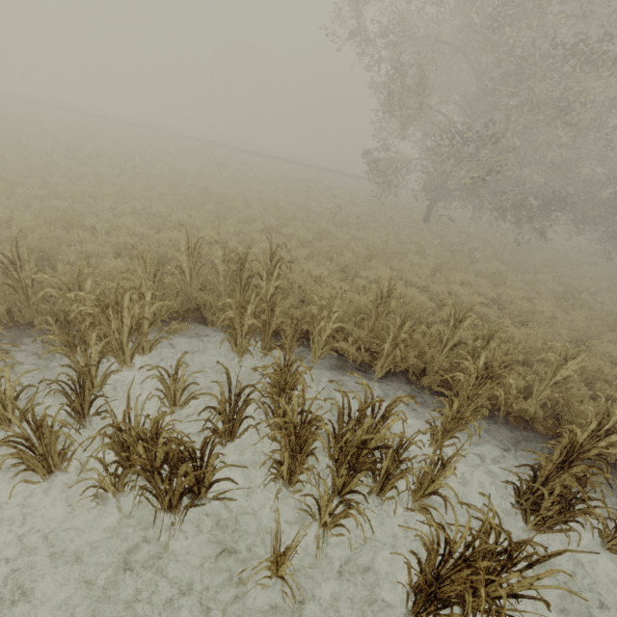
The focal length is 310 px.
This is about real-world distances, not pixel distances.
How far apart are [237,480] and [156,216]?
9.74m

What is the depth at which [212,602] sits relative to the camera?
335 centimetres

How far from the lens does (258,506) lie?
420 cm

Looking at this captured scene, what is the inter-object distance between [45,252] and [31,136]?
55.9 feet

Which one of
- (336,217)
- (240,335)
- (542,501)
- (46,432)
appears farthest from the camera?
(336,217)

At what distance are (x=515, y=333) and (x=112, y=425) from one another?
8.95m

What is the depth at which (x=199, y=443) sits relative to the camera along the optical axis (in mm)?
4715

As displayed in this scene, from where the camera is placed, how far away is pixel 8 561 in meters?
3.25

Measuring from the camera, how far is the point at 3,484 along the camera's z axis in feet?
12.3

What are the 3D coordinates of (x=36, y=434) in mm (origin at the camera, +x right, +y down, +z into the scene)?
(-2888, 1334, 3271)

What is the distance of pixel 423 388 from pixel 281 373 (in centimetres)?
329

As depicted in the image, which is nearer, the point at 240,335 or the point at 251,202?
the point at 240,335

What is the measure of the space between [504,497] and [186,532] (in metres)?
4.68

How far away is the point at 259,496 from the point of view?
430 cm

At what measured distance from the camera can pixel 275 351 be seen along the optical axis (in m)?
6.51

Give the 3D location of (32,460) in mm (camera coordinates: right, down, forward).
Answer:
(-2959, 1627, 3305)

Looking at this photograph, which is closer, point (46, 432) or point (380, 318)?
point (46, 432)

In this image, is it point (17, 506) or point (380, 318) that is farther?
point (380, 318)

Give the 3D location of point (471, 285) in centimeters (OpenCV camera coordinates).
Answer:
(613, -85, 1157)

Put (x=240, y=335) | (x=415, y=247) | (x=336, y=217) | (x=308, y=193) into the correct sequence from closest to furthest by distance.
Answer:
(x=240, y=335)
(x=415, y=247)
(x=336, y=217)
(x=308, y=193)

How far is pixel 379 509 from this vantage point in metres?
4.39

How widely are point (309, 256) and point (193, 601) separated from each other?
9.10 m

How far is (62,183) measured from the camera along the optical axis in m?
11.9
